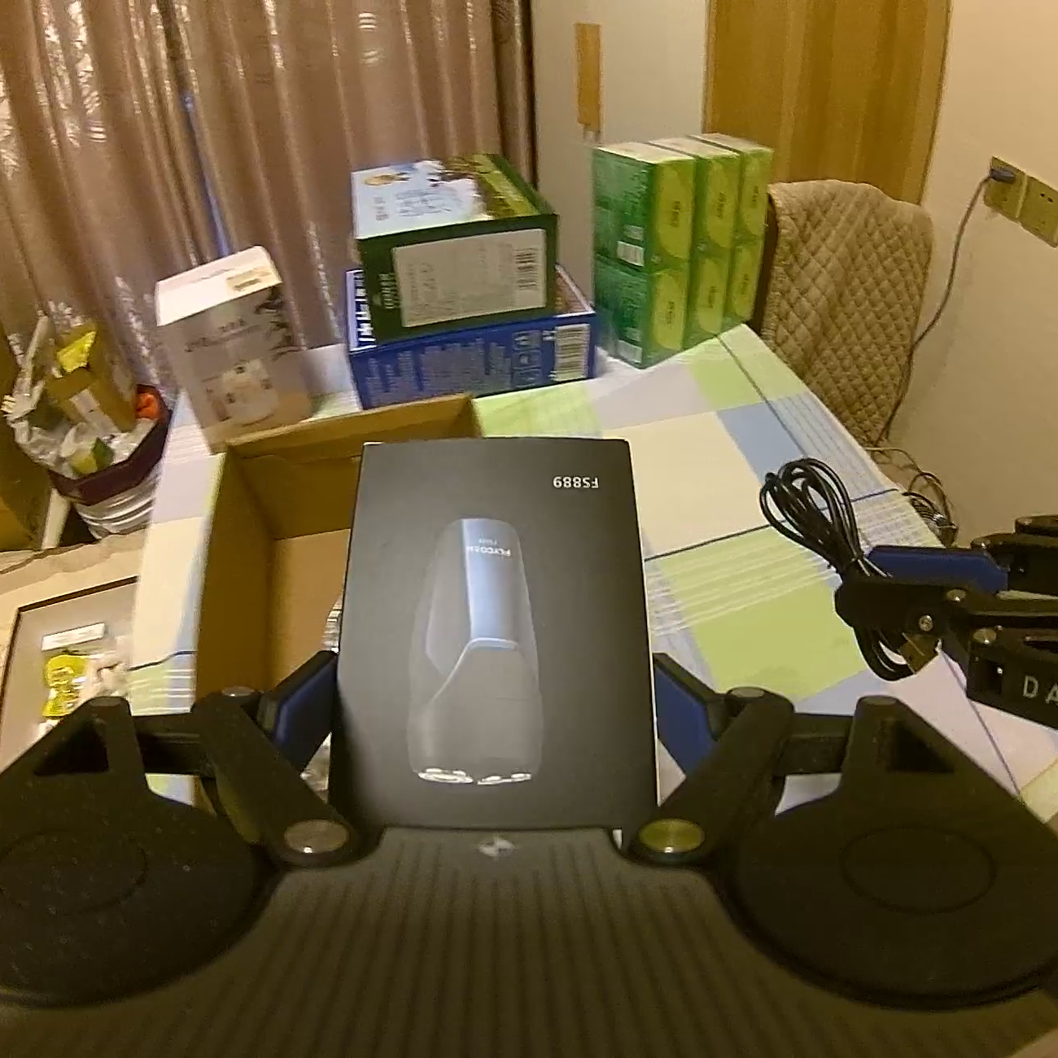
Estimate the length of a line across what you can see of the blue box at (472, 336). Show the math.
True size ≈ 28.0 cm
Edge pixels: (348, 339), (598, 334)
Size in pixels = √((598 - 348)² + (339 - 334)²) = 250 px
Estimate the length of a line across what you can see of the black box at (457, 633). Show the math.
True size ≈ 7.2 cm
Edge pixels: (341, 632), (647, 636)
Size in pixels = √((647 - 341)² + (636 - 632)²) = 306 px
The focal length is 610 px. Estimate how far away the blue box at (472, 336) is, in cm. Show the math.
Distance = focal length × true size / size in pixels = 610 × 28.0 / 250 = 68.3 cm
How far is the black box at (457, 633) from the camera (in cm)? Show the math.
Distance = focal length × true size / size in pixels = 610 × 7.2 / 306 = 14.4 cm
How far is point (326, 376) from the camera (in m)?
0.737
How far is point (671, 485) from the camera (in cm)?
58.7
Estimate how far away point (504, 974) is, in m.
0.041
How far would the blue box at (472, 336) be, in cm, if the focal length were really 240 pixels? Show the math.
Distance = focal length × true size / size in pixels = 240 × 28.0 / 250 = 26.9 cm
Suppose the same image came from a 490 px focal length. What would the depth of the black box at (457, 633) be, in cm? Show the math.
Distance = focal length × true size / size in pixels = 490 × 7.2 / 306 = 11.5 cm
